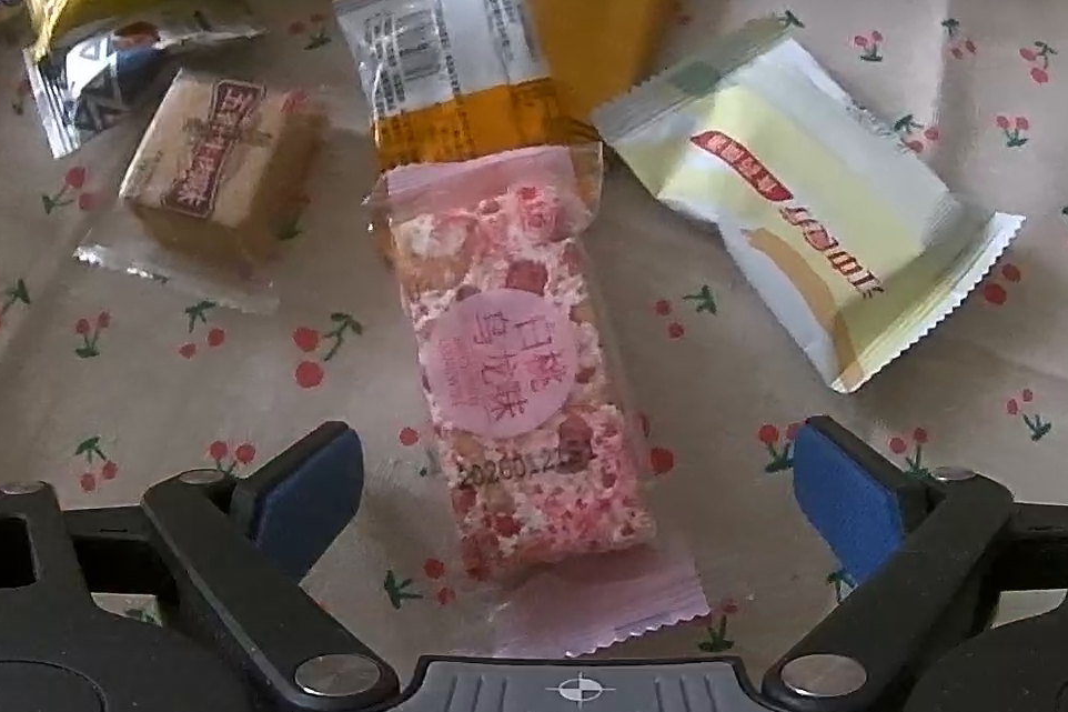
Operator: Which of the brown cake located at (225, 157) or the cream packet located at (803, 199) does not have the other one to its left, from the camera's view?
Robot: The brown cake
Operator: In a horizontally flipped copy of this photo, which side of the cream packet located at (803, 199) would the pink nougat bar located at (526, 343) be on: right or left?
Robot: Right
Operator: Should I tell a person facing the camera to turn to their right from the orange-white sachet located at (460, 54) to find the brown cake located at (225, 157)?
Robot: Yes
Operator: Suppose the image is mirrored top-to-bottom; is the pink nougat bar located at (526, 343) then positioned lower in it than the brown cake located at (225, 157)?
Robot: No
